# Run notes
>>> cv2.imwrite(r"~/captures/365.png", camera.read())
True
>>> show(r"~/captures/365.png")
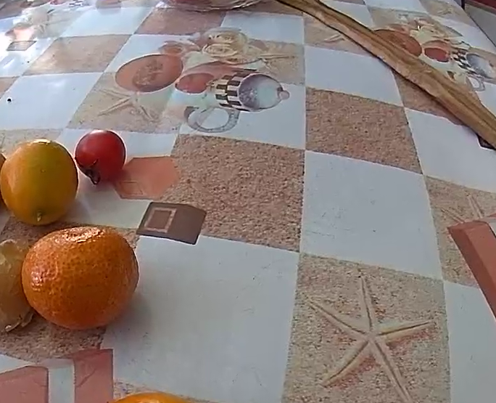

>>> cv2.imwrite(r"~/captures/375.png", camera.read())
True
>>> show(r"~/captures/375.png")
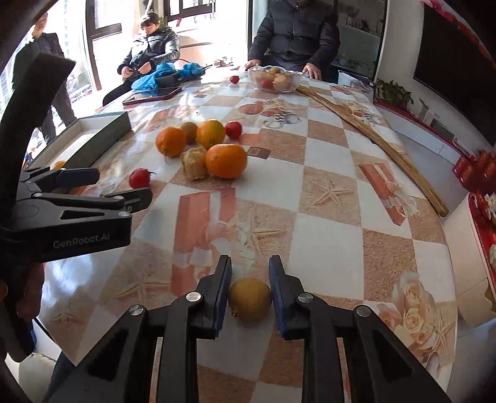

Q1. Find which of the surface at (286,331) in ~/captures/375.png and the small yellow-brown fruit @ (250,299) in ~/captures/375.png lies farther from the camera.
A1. The small yellow-brown fruit @ (250,299) in ~/captures/375.png.

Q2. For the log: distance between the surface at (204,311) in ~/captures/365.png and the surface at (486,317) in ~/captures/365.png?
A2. 114 mm.

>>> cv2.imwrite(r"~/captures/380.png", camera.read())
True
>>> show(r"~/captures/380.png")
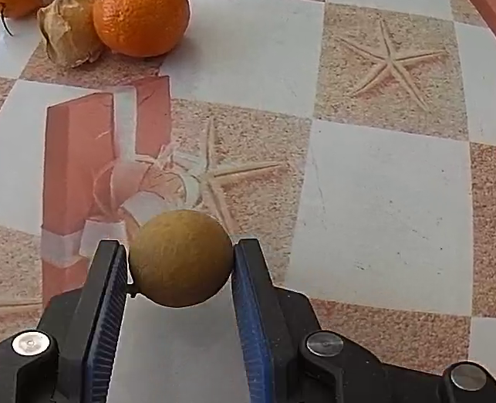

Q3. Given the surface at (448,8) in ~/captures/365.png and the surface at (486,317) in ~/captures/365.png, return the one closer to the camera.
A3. The surface at (486,317) in ~/captures/365.png.

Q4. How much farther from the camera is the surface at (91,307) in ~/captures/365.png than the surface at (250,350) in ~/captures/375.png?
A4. 36 mm.

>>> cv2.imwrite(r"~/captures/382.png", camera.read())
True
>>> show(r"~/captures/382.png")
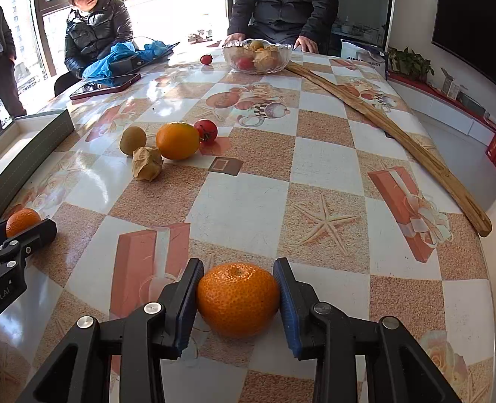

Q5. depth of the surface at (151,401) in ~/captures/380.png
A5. 129 mm.

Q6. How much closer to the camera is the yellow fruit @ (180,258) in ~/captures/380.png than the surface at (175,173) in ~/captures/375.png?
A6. 77 mm.

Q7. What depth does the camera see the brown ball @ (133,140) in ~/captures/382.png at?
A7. 186 mm.

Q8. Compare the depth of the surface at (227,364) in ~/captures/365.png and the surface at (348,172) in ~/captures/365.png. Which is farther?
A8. The surface at (348,172) in ~/captures/365.png.

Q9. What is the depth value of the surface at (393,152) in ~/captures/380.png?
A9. 165 mm.

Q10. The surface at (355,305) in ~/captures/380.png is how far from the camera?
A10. 141 mm.

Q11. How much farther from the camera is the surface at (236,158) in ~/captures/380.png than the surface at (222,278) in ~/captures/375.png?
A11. 69 mm.

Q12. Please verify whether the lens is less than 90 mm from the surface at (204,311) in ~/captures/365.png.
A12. No.

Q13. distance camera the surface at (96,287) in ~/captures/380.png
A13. 95 mm.

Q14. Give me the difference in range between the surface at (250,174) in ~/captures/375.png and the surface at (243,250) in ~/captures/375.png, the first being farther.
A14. 50 mm.

